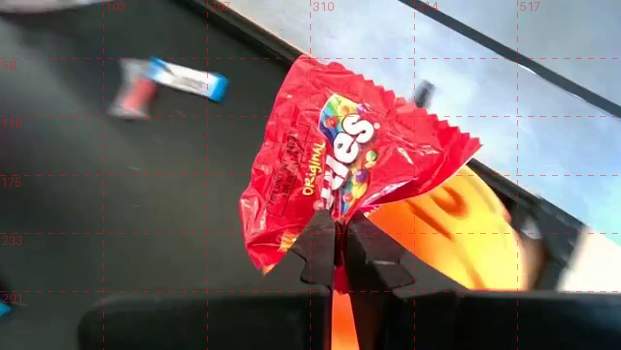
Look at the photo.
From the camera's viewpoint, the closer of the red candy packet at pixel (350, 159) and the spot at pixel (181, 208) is the red candy packet at pixel (350, 159).
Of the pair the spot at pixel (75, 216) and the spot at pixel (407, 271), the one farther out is the spot at pixel (75, 216).
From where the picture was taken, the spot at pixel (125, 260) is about 13 inches away.
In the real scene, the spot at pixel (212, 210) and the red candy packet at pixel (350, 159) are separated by 11 inches, point to point.
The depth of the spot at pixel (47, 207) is 13 inches.
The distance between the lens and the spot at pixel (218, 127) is 15 inches.
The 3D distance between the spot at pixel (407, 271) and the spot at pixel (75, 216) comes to 15 inches.
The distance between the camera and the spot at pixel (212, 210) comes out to 14 inches.
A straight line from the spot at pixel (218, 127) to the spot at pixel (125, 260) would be 7 inches long.
